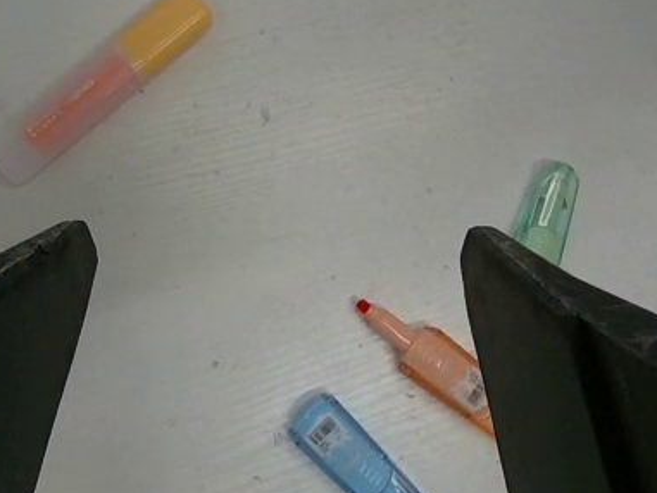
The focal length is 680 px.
Q1. Relative to the gripper, how far over to the left or right is the green marker at x=544, y=218 (cm)? Number only. Count right as positive.
A1. 12.7

Q2. How far off is the blue marker at x=325, y=431 from the hand's fingertips (cm)? Number only.
A2. 18.5

Q3. What's the lateral misalignment of the orange marker at x=433, y=359 relative to the jaws (cm)? Number only. Use signs: + is right.
A3. 6.8

Q4. Within 5 cm, is the end effector aimed at the yellow-capped translucent marker at x=152, y=40? Answer yes or no.
A4. No

Q5. How much reach is still needed along the approach axis to get level with the orange marker at x=433, y=359 (cm)? Number only.
A5. 4.8

